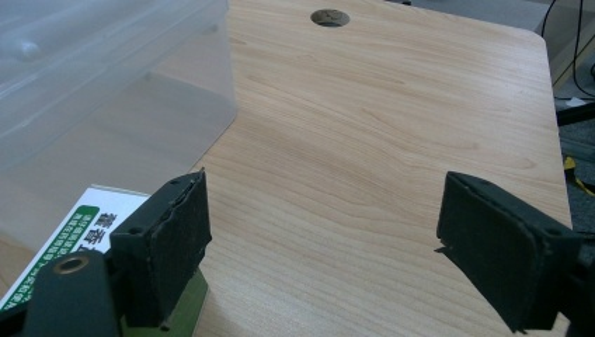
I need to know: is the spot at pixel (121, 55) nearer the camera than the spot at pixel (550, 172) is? Yes
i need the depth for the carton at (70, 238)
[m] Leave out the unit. 0.090
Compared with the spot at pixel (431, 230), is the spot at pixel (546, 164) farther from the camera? Yes
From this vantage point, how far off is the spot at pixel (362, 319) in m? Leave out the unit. 0.162
